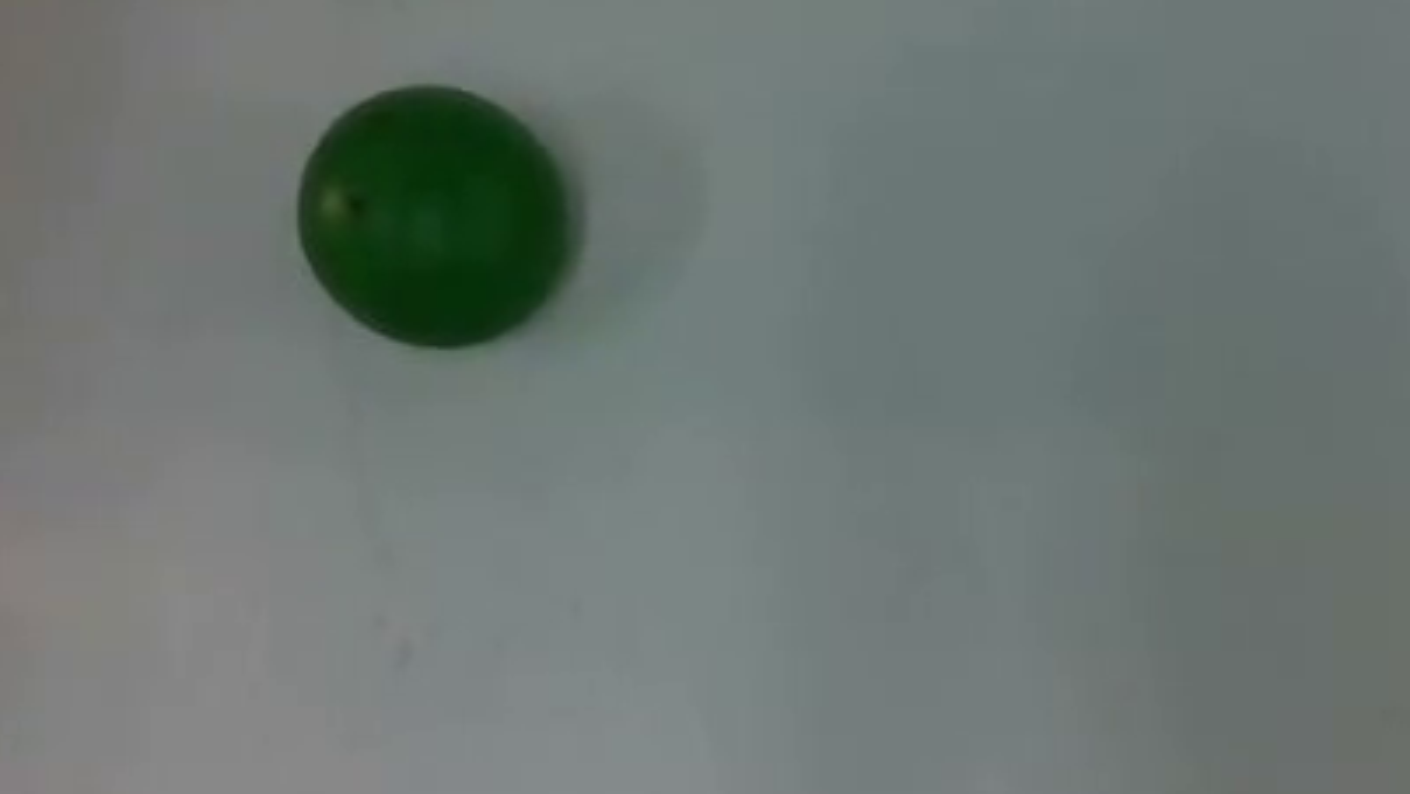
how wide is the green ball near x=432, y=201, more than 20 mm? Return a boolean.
true
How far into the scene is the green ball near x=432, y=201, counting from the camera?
About 0.352 m from the camera.
